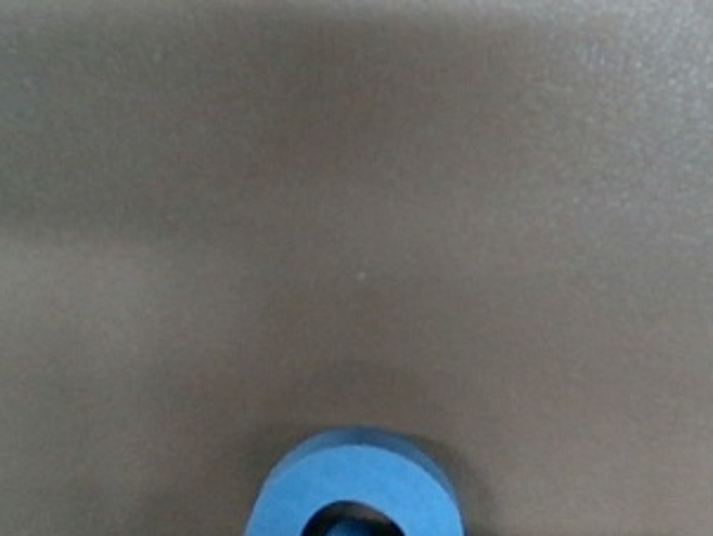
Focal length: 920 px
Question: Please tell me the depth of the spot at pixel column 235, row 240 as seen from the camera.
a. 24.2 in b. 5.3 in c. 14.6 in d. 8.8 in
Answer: b.

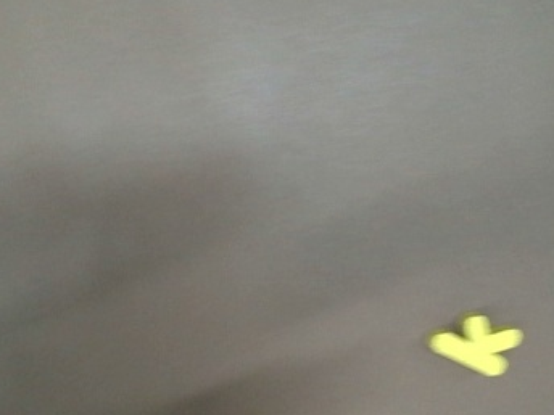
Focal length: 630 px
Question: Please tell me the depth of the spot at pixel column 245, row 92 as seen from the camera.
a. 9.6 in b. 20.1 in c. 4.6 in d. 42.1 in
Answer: a.

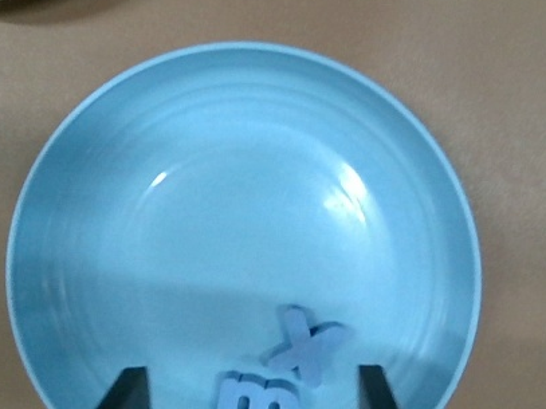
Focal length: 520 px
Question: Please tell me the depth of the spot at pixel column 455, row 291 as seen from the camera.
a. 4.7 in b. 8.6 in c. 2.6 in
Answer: b.

